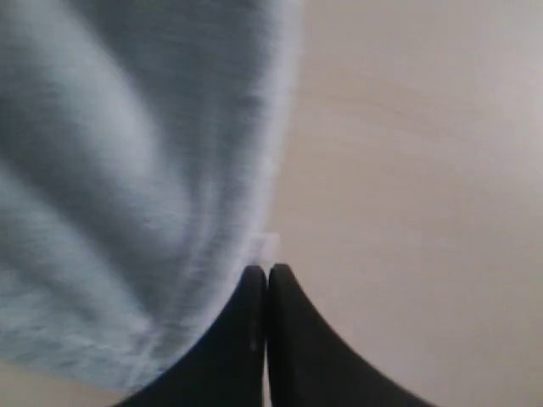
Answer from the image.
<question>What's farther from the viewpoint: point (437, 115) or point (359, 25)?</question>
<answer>point (437, 115)</answer>
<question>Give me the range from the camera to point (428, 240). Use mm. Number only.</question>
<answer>207</answer>
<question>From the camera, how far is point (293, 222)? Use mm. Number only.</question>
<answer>178</answer>
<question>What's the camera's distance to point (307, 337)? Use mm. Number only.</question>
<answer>80</answer>
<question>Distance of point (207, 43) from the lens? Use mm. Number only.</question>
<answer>132</answer>
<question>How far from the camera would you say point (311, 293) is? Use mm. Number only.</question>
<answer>201</answer>
